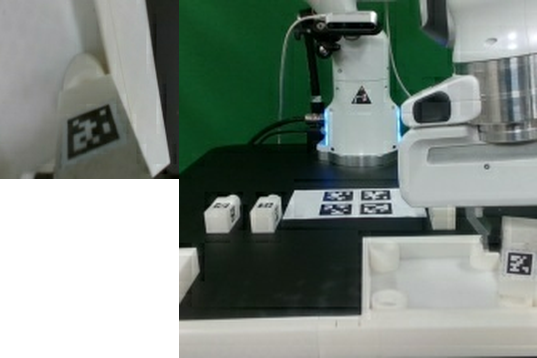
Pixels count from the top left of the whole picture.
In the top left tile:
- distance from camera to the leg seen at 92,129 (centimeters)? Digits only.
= 8.0
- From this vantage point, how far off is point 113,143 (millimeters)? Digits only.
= 72
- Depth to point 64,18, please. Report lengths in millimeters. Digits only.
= 138
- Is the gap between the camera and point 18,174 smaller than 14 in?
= Yes.
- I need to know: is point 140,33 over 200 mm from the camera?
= No.
